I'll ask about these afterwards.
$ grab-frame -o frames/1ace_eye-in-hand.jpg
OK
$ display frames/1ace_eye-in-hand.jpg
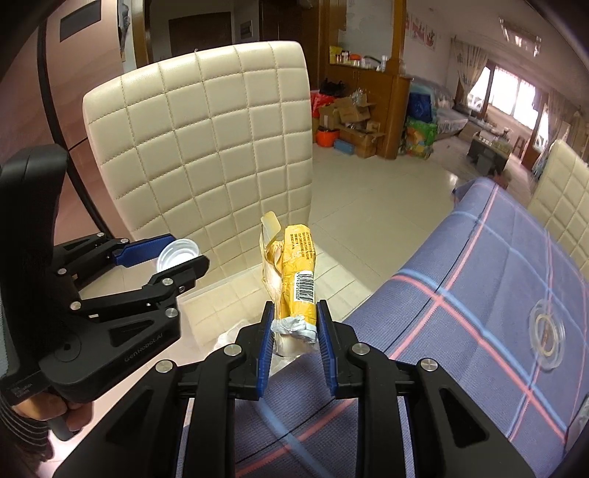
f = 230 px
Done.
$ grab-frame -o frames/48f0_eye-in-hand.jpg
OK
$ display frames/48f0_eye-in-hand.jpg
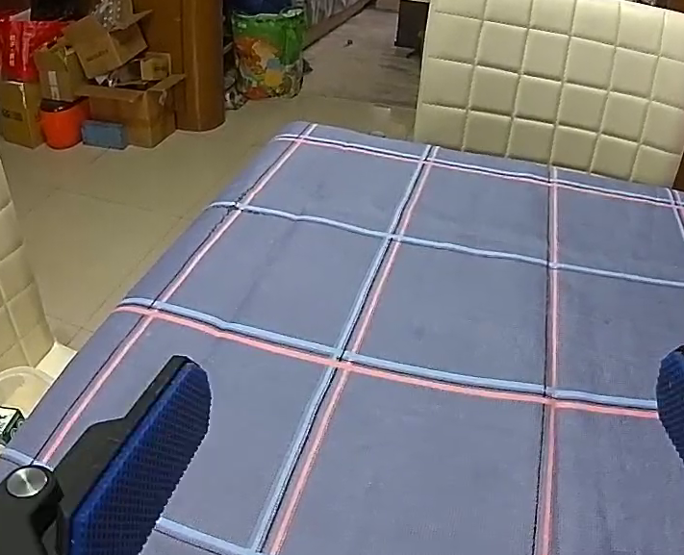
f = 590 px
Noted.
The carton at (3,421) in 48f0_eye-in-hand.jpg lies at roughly 536mm from the camera.
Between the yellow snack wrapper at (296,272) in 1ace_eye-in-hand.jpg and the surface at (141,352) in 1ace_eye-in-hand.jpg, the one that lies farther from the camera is the yellow snack wrapper at (296,272) in 1ace_eye-in-hand.jpg.
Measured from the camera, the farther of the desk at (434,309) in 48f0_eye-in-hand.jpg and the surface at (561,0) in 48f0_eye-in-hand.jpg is the surface at (561,0) in 48f0_eye-in-hand.jpg.
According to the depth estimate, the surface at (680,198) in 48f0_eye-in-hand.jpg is 628mm from the camera.
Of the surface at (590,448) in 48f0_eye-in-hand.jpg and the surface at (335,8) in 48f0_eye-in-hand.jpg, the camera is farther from the surface at (335,8) in 48f0_eye-in-hand.jpg.
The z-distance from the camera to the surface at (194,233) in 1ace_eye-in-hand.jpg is 395mm.
